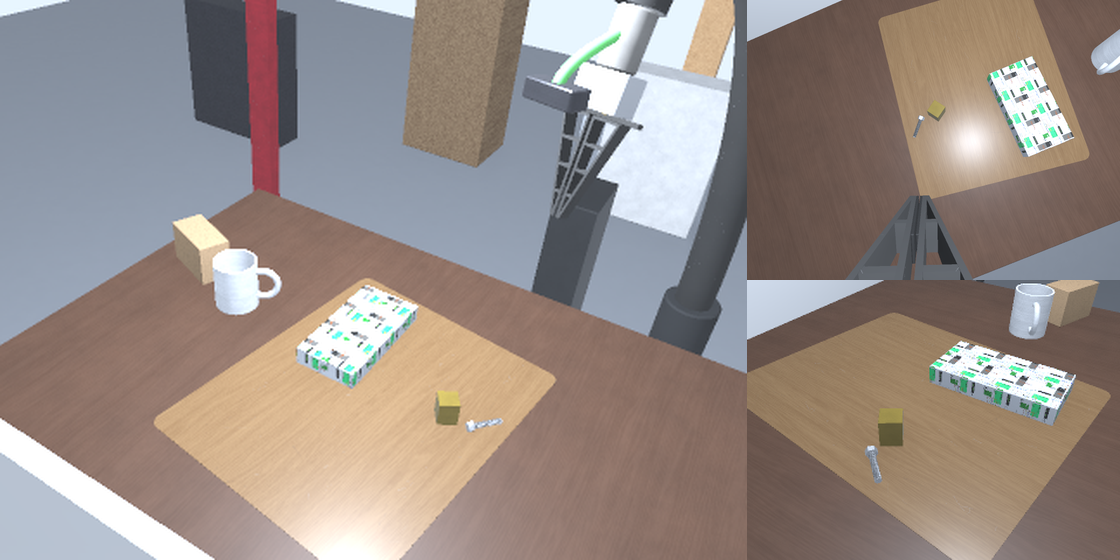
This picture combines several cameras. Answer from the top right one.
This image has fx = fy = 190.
what move, relative to the hand itself, reaches the bolt
(Unit: meters)
Answer: Left: 0.020 m; up: 0.019 m; forward: 0.284 m.
I'm trying to aim at the block at 936,110 — tell me the sideways and up/down shift.
a) right: 0.019 m; down: 0.053 m
b) right: 0.019 m; up: 0.053 m
Answer: b) right: 0.019 m; up: 0.053 m
pointing at the box at 1029,107: required horizontal and vertical move
a) right: 0.204 m; up: 0.059 m
b) left: 0.204 m; down: 0.059 m
c) right: 0.204 m; down: 0.059 m
d) left: 0.204 m; up: 0.059 m
Answer: a) right: 0.204 m; up: 0.059 m
In this picture, how far from the camera is the block at 936,110?
a) 0.382 m
b) 0.108 m
c) 0.165 m
d) 0.251 m
Answer: a) 0.382 m
